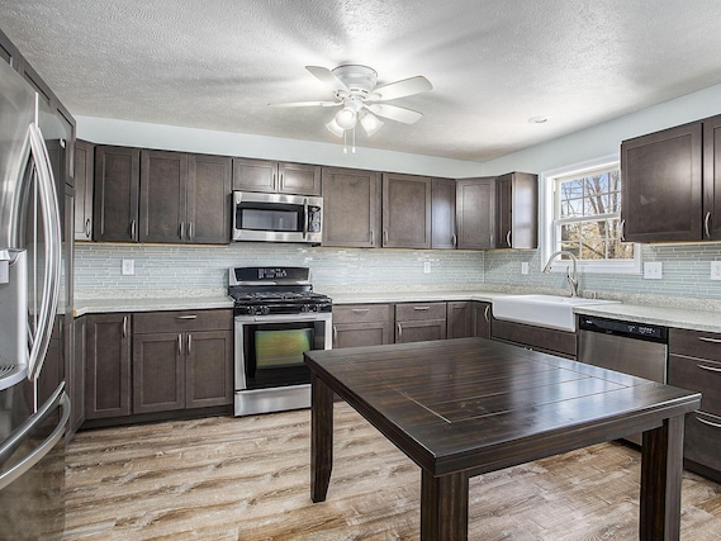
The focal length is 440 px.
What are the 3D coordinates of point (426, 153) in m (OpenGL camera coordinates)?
(0.72, 1.27, -4.75)

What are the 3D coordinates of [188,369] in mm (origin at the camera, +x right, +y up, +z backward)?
(-1301, -747, -3342)

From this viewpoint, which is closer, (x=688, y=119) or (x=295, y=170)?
(x=688, y=119)

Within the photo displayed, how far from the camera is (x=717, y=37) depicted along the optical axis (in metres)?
2.21

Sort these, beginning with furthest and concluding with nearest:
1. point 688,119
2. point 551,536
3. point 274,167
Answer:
point 274,167, point 688,119, point 551,536

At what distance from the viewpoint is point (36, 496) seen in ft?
4.76

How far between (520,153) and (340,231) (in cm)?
209

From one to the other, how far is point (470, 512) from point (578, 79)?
263 cm

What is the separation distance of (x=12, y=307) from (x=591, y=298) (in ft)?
12.5

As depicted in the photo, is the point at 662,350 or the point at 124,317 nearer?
the point at 662,350

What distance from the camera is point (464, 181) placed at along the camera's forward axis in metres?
4.50

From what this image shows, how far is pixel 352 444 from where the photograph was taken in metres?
2.88

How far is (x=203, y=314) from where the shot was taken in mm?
3367

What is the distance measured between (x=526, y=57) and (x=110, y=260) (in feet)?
11.3

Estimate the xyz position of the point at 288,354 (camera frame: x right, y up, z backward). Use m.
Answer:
(-0.59, -0.68, -3.58)

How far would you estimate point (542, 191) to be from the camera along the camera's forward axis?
13.9ft

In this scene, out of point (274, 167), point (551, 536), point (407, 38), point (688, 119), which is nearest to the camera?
point (551, 536)

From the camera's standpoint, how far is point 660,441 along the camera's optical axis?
4.58 feet

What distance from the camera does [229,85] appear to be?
297cm

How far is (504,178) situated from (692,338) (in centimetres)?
235

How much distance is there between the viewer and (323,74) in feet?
7.58

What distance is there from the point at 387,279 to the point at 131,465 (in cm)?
278

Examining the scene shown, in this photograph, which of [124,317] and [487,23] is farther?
[124,317]
